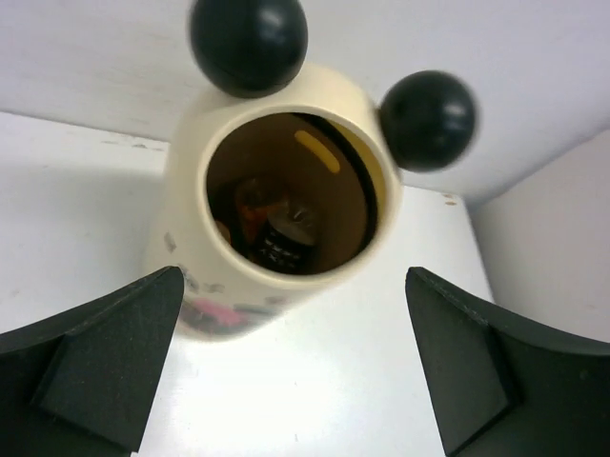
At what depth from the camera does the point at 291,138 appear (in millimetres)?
397

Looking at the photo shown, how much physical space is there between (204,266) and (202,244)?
0.028 m

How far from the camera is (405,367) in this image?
609 millimetres

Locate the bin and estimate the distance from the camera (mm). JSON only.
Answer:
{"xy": [195, 143], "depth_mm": 258}

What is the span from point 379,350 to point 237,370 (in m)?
0.236

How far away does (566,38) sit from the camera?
0.483 m

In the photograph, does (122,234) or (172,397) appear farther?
(122,234)

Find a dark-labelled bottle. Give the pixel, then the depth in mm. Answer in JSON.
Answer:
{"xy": [278, 248], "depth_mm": 408}

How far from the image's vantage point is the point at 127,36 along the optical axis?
0.417m

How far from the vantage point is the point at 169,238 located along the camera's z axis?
328 mm

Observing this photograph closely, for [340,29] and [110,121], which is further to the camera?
[110,121]

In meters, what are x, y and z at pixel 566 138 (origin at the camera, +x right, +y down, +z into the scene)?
(0.485, -0.178, 0.689)

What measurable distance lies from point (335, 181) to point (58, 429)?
34.3 centimetres

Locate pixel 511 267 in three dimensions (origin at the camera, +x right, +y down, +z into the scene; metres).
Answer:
(0.450, 0.074, 0.816)

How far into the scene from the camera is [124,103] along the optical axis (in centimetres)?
50.5

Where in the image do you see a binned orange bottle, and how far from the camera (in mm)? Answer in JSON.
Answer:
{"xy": [255, 195], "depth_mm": 440}

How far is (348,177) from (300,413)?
0.330 metres

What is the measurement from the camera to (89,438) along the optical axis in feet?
0.289

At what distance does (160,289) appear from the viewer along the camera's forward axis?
13.0 centimetres
